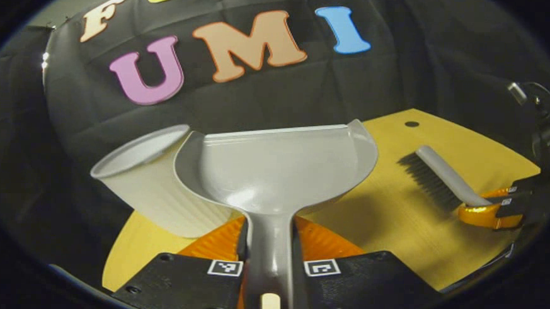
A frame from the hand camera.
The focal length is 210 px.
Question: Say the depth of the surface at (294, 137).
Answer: 0.205 meters

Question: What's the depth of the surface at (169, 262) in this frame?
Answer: 0.066 meters

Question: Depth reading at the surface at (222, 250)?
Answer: 0.090 meters

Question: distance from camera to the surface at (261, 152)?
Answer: 0.198 meters

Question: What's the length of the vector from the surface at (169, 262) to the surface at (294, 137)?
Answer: 0.171 meters

